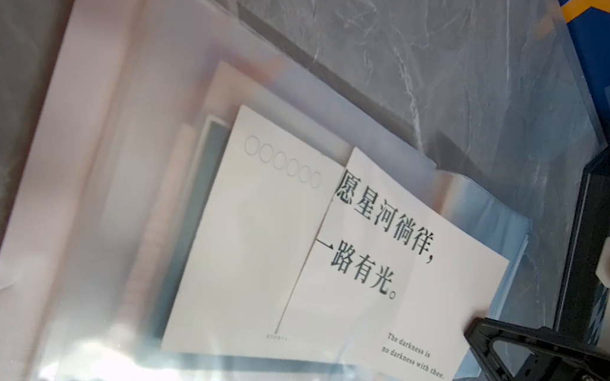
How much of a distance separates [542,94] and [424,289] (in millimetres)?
246

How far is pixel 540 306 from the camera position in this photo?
1.826 ft

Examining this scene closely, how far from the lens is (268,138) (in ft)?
0.52

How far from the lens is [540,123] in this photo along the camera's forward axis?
0.41 m

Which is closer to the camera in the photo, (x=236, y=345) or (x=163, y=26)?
(x=163, y=26)

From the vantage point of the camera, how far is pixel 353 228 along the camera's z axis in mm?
204

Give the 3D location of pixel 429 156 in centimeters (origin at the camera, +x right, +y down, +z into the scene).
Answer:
(8.0, -2.0, 28.0)

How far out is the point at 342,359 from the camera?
0.705 feet

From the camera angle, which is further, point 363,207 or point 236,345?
point 363,207

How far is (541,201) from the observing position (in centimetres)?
46.5

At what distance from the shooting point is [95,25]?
0.12 metres

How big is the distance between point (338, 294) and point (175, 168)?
0.341ft

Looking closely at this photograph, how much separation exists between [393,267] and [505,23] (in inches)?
7.78

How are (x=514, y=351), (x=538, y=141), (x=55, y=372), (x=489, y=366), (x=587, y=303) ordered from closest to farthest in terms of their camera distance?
(x=55, y=372), (x=489, y=366), (x=514, y=351), (x=538, y=141), (x=587, y=303)

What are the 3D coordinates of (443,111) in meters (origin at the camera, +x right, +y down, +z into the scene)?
(0.089, -0.047, 0.280)

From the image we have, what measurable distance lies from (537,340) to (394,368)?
9.3cm

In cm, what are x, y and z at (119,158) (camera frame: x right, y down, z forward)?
(-6.4, -1.0, 13.1)

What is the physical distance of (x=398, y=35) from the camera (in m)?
0.23

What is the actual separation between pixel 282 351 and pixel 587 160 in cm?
53.1

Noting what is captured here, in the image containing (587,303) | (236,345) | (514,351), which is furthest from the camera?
(587,303)

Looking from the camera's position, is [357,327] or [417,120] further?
[417,120]

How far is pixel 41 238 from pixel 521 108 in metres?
0.38

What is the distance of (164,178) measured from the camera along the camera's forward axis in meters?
0.14
